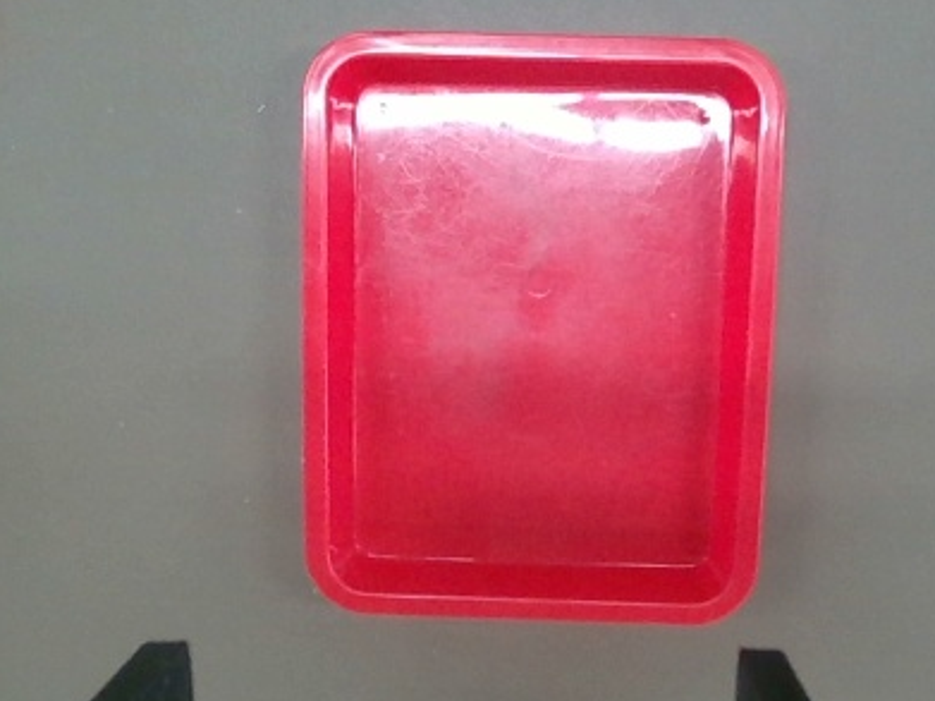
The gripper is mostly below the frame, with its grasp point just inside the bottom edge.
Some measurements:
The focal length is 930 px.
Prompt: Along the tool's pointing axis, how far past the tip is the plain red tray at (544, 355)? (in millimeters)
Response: ~388mm

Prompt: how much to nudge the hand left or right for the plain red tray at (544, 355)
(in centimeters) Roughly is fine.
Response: right by 2cm

